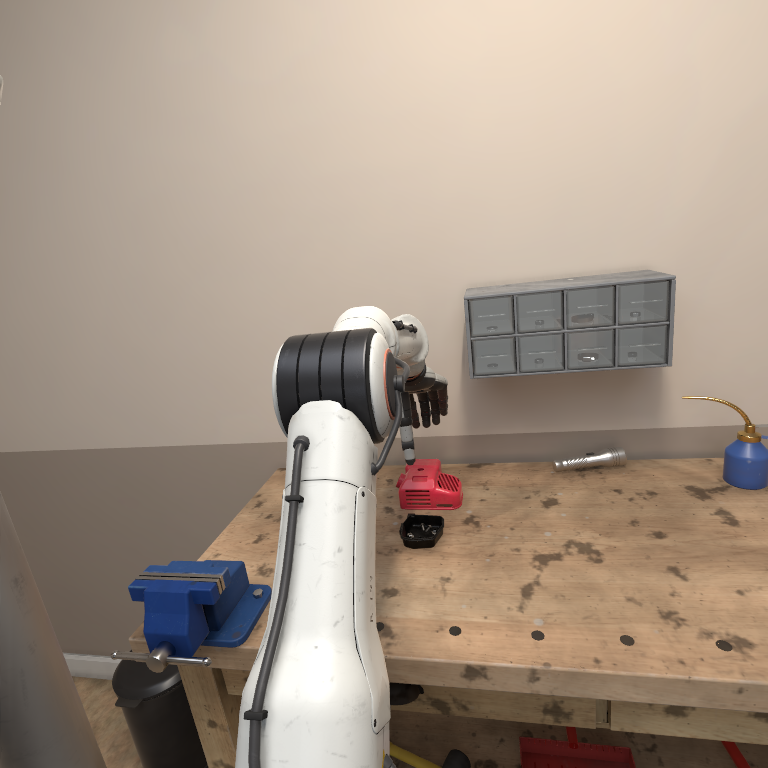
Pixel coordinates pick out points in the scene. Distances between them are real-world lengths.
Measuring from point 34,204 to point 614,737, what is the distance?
2.04 meters

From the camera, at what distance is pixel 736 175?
3.171 feet

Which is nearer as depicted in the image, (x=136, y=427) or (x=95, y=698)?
(x=136, y=427)

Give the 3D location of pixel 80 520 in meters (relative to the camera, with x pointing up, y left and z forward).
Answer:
(-0.465, 1.035, 1.616)

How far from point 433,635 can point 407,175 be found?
937mm

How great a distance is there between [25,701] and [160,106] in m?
1.26

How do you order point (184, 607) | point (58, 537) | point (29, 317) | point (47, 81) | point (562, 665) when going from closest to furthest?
point (562, 665)
point (184, 607)
point (47, 81)
point (29, 317)
point (58, 537)

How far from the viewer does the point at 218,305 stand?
1.28 metres

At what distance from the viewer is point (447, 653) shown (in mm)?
682

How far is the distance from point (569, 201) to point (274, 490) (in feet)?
3.24

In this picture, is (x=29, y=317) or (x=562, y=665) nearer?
(x=562, y=665)

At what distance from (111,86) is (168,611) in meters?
1.21

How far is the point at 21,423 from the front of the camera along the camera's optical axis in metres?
1.54

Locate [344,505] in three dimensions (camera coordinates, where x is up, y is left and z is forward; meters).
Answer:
(-0.089, 0.029, 0.345)

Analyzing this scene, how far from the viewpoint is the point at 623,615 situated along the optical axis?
70.8 centimetres

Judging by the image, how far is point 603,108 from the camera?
97.7 centimetres

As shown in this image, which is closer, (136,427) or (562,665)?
(562,665)

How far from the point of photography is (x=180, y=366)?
4.456ft

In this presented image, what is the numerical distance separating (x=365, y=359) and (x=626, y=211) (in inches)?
35.93

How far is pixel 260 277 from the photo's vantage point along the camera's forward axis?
1232 mm

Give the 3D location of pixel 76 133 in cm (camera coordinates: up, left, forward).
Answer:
(64.2, 78.8, 121.5)

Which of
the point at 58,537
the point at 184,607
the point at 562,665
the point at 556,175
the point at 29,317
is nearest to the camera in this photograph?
the point at 562,665

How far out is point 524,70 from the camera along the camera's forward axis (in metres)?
0.98
